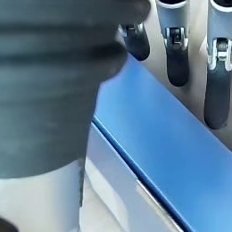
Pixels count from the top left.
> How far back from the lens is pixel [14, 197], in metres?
Approximately 0.065 m.
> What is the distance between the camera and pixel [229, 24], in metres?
Approximately 0.116 m.
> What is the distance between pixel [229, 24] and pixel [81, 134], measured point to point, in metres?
Approximately 0.089 m.
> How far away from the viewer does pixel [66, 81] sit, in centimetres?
Approximately 5.1 cm.
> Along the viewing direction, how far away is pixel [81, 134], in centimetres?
Approximately 6.3 cm.
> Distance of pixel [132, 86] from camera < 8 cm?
No.
